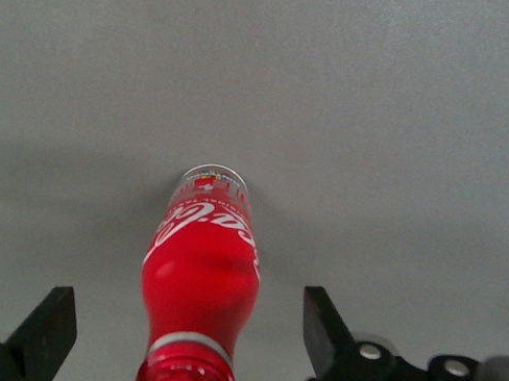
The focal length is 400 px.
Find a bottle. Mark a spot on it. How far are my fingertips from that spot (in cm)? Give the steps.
Where the fingertips would meet: pixel (185, 295), depth: about 15.5 cm
Bottle: pixel (199, 279), depth: about 15.0 cm
Ahead = object depth - fingertip depth = 15.0 - 15.5 = -0.5 cm
Right of the fingertips: about 0.6 cm
Down from the fingertips: about -0.8 cm
Distance = sqrt(ahead^2 + right^2 + down^2) = sqrt((-0.5)^2 + 0.6^2 + (-0.8)^2) = 1.1 cm
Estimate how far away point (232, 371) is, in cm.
12.3
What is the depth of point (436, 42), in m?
0.258
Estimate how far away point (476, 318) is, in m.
0.299
